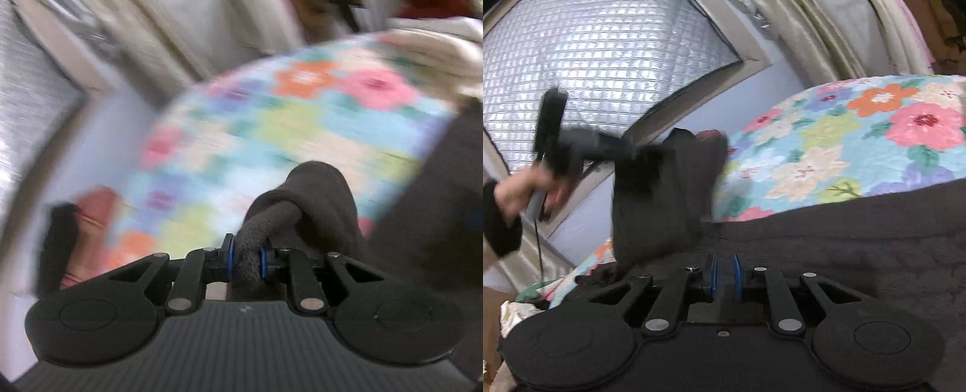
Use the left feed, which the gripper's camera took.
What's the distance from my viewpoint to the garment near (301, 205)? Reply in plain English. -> It's about 5 inches away.
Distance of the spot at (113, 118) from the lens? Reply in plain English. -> Around 34 inches.
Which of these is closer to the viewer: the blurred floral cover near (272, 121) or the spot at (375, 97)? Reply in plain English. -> The spot at (375, 97) is nearer the lens.
